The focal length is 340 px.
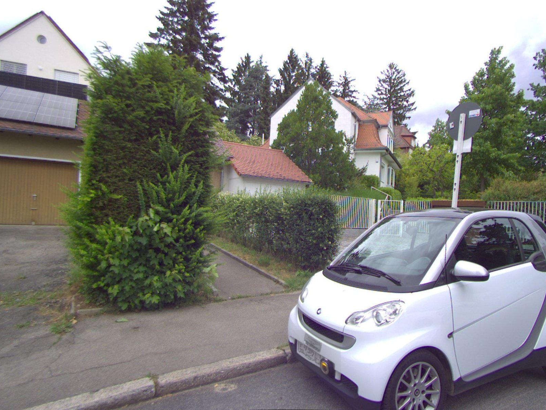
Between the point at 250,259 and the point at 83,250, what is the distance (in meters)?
3.77

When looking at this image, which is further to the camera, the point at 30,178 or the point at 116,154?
the point at 30,178

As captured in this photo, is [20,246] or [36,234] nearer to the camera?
[20,246]

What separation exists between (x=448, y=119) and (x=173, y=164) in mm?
4449

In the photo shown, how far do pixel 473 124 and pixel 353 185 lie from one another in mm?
15030

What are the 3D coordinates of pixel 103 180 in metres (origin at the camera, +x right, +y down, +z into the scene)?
(-2.23, -0.31, 4.55)

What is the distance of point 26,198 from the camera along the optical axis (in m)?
11.6

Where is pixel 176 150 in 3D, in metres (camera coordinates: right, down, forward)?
(-1.36, -0.74, 4.84)

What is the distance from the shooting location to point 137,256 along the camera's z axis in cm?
462

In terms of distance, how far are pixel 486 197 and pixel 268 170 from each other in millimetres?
8921

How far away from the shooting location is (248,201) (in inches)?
353

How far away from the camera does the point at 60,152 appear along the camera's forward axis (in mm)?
11787

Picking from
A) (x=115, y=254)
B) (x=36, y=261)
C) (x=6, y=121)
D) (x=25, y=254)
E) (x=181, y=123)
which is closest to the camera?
(x=115, y=254)

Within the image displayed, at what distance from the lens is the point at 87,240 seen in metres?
4.47

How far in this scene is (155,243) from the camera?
461 cm

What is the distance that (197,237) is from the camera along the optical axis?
16.2 feet

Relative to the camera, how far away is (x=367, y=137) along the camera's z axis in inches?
1084

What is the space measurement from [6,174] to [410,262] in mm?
12799

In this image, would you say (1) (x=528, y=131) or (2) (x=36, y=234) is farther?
(1) (x=528, y=131)

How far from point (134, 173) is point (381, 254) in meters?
3.34

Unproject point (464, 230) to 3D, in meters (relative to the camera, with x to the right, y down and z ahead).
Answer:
(1.59, 0.20, 2.71)

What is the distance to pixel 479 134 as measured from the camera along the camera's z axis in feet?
55.4

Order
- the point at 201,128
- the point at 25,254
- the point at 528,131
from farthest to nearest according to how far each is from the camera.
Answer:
1. the point at 528,131
2. the point at 25,254
3. the point at 201,128
